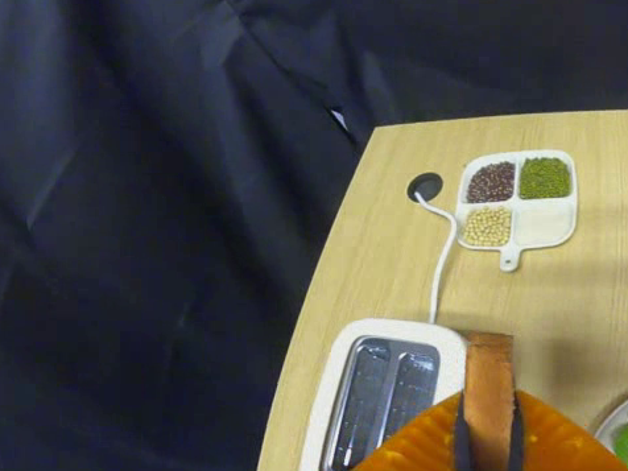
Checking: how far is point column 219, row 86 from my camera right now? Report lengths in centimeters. 88.2 cm
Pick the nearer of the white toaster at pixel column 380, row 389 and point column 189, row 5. the white toaster at pixel column 380, row 389
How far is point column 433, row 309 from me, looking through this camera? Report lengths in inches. 19.3 in
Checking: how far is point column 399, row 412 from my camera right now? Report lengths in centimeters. 30.1 cm
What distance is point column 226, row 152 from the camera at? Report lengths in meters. 0.969 m
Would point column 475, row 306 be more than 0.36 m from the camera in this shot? yes
